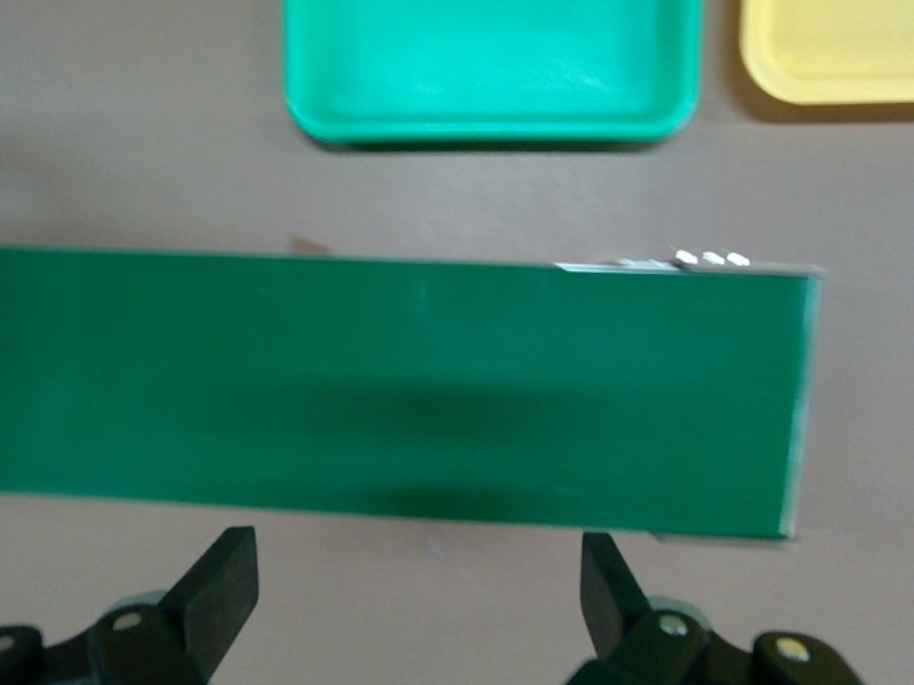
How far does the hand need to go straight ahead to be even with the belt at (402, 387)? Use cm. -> about 14.9 cm
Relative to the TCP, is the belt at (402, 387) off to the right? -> no
